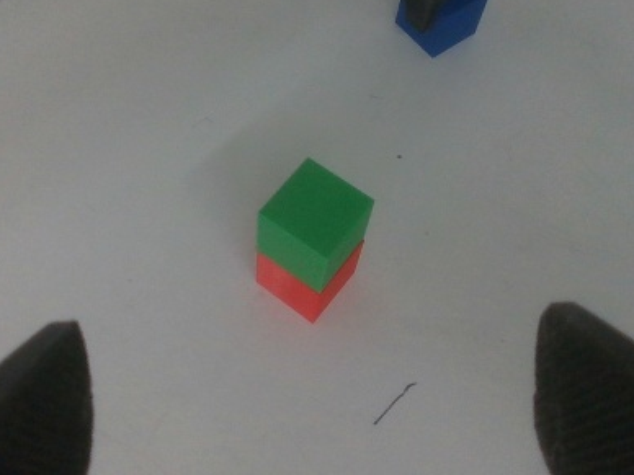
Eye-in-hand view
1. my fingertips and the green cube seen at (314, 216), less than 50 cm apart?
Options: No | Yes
Yes
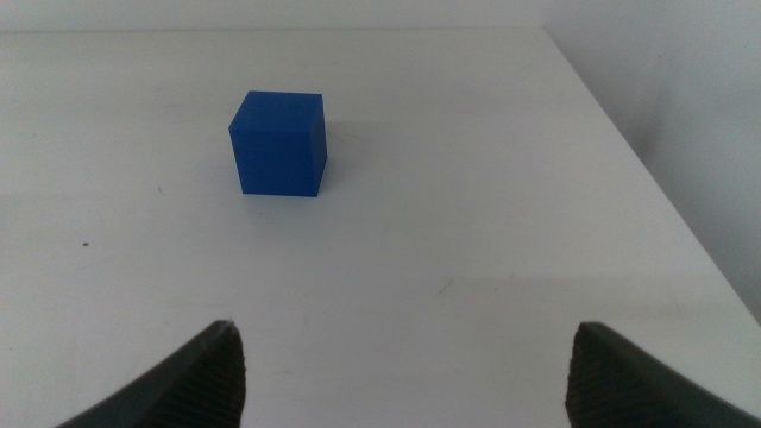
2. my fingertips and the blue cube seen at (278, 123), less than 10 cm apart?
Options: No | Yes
No
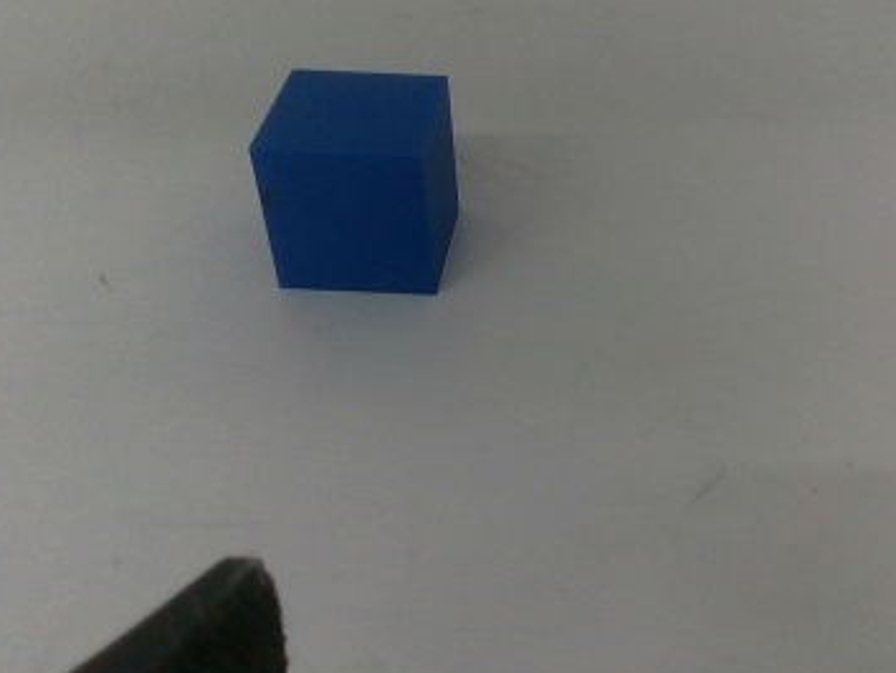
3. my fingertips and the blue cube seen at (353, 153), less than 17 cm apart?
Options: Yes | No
No
